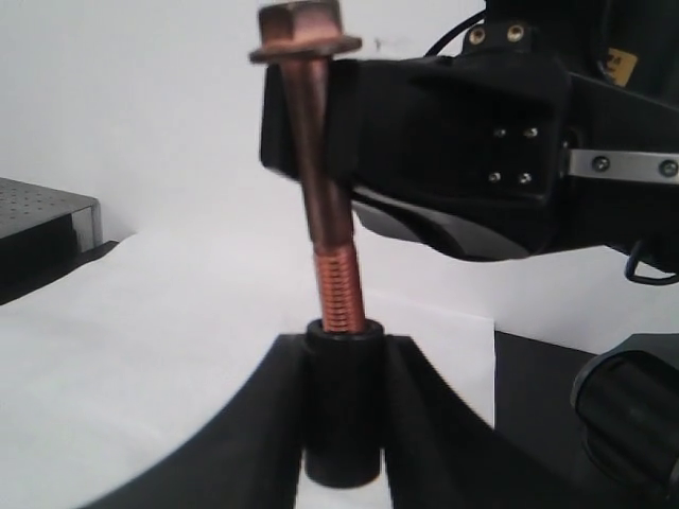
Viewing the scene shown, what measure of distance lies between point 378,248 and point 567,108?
58.5 cm

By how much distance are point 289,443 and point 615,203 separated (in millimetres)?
112

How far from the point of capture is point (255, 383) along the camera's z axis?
0.092 metres

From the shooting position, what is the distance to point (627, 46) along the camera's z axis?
0.167m

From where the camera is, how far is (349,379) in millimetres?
103

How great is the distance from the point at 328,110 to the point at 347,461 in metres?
0.069

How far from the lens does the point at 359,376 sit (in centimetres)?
10.3

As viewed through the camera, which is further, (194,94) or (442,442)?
(194,94)

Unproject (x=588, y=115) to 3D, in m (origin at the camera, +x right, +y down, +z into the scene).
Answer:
(0.067, -0.032, 0.143)

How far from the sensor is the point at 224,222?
763mm

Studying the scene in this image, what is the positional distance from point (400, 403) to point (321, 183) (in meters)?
0.044

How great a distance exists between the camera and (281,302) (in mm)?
696

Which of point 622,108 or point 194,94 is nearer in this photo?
point 622,108

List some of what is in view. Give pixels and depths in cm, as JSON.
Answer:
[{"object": "bolt", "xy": [324, 202], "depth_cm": 10.4}, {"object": "sleeve", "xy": [344, 409], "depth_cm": 10.3}]

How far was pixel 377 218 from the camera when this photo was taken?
0.176m

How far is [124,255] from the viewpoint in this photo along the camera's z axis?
2.501ft

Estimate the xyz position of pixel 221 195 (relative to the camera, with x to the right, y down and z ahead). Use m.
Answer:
(-0.170, -0.052, 0.749)
